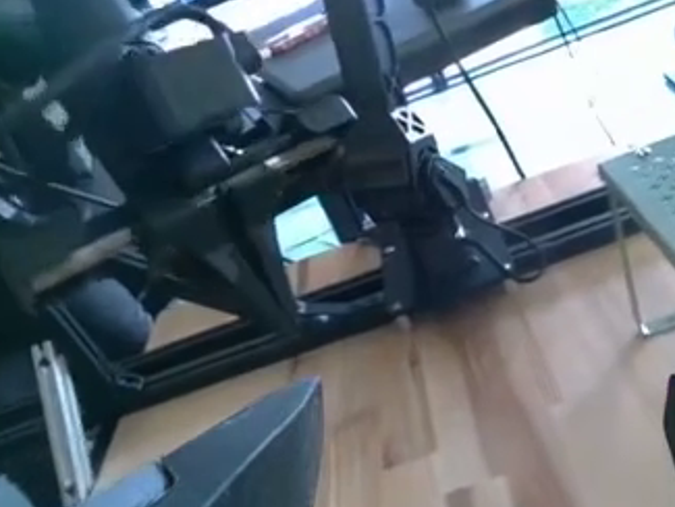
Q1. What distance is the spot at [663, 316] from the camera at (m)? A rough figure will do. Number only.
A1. 0.50

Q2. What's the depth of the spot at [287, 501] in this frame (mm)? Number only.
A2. 86

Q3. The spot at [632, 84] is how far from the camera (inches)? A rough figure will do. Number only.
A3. 111

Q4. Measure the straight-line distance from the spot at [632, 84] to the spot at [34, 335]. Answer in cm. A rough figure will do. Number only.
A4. 280

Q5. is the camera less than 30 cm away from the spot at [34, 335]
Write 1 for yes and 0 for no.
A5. 0

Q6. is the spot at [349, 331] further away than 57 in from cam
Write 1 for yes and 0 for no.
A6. 0

